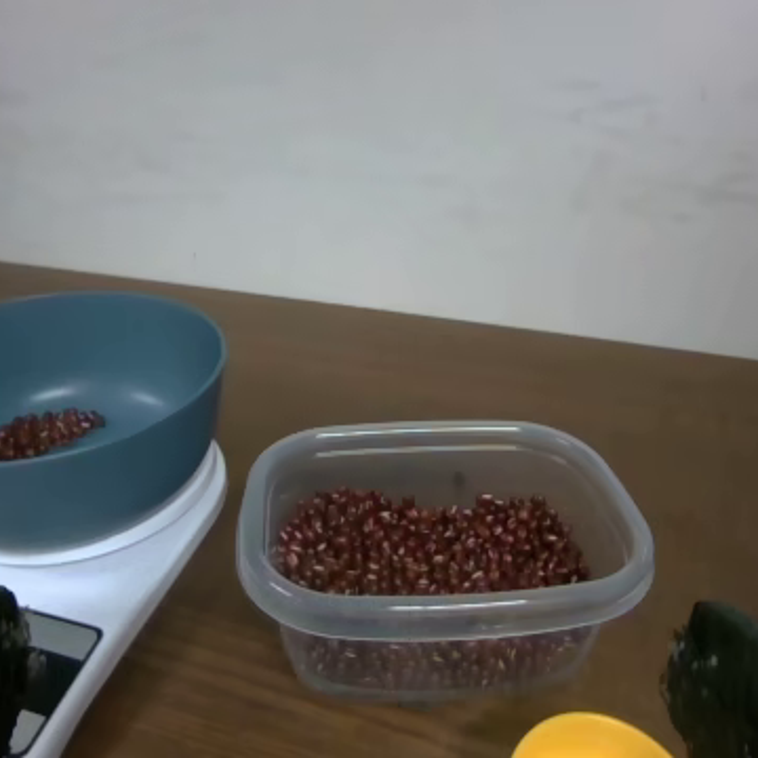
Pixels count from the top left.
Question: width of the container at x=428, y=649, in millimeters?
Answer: Best guess: 151 mm.

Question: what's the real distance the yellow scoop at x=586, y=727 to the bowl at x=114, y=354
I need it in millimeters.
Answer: It's about 305 mm.

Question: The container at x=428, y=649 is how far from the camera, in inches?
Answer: I'd estimate 9.8 in.

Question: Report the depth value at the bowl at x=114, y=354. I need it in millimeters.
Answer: It's about 397 mm away.

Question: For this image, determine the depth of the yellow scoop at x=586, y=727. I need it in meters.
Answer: The camera is 0.233 m from the yellow scoop at x=586, y=727.

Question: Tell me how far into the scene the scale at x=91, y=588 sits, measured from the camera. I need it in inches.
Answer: Around 11.8 in.

